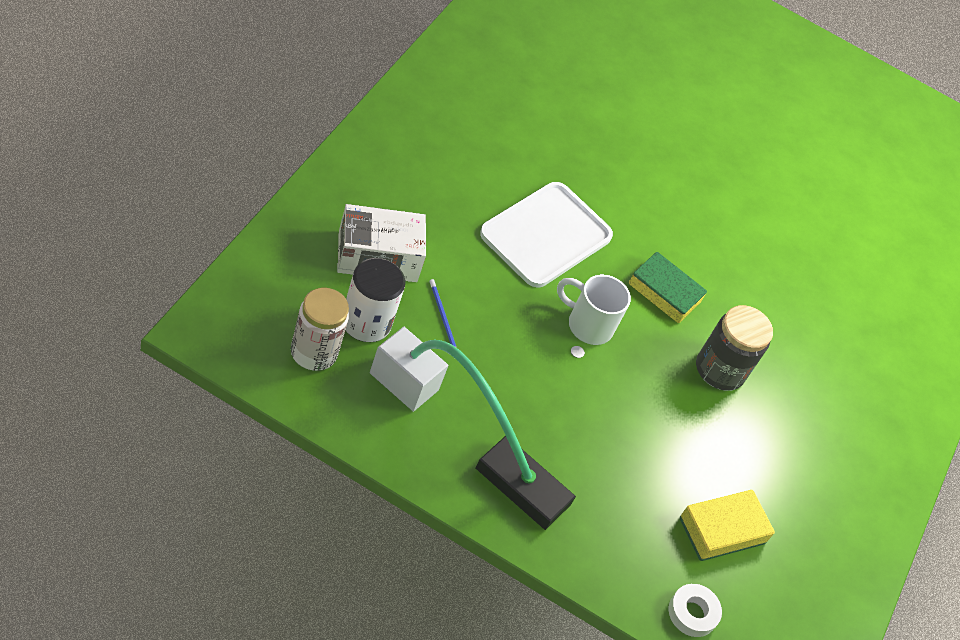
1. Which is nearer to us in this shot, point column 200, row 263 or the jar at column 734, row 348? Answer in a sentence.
Looking at point column 200, row 263 and the jar at column 734, row 348, the camera sits closer to the jar at column 734, row 348.
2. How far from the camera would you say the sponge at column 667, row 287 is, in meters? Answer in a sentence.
The distance from the camera to the sponge at column 667, row 287 is 2.30 m.
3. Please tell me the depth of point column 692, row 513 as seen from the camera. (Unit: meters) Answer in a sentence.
From the lens, point column 692, row 513 is about 2.07 m away.
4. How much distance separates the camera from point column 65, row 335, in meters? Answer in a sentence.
Point column 65, row 335 sits 2.83 m from the camera.
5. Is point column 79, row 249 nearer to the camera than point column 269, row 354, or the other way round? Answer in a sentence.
From the camera's viewpoint, the closer of point column 269, row 354 and point column 79, row 249 is point column 269, row 354.
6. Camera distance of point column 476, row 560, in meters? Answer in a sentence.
The estimated depth of point column 476, row 560 from the camera is 2.76 m.
